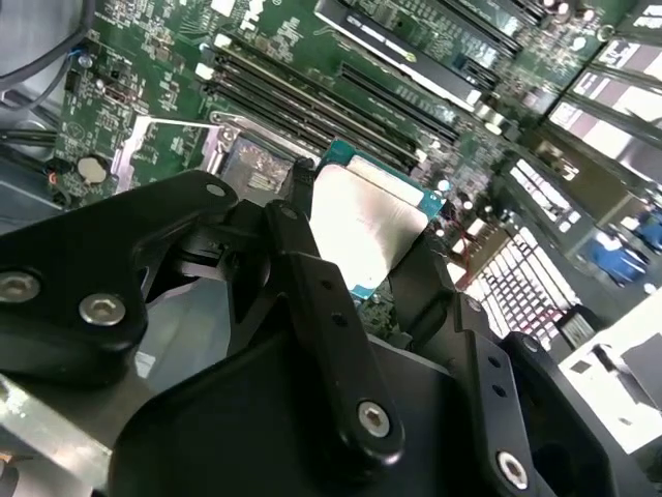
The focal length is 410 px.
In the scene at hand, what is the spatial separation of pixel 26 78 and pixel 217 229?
20.4cm

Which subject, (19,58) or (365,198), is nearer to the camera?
(365,198)

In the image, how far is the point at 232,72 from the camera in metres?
0.26

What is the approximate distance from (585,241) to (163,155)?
26.7cm

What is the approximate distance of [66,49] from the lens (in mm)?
232

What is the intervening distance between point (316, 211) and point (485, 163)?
0.19m

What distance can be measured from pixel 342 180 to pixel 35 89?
0.897 ft

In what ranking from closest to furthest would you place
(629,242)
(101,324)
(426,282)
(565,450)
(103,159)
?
1. (101,324)
2. (565,450)
3. (426,282)
4. (629,242)
5. (103,159)

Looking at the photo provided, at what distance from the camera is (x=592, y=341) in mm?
173

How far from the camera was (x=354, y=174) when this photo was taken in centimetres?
13.6

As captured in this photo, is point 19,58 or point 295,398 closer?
point 295,398

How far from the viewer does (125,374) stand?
6.4cm

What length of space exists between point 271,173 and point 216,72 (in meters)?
0.07

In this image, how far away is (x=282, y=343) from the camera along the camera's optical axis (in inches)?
3.00

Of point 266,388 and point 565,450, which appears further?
point 565,450

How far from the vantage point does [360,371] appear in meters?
0.07

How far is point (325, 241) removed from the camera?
150 mm

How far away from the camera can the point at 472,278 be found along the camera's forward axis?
0.30 m

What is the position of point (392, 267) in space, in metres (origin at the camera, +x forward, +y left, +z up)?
(0.157, -0.024, -0.008)

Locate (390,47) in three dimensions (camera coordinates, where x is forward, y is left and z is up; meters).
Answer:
(0.188, -0.028, 0.092)

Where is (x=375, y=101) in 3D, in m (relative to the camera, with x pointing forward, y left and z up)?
(0.267, -0.030, 0.094)

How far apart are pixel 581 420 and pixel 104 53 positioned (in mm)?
306

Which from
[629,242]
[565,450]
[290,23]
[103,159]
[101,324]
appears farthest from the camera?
[103,159]
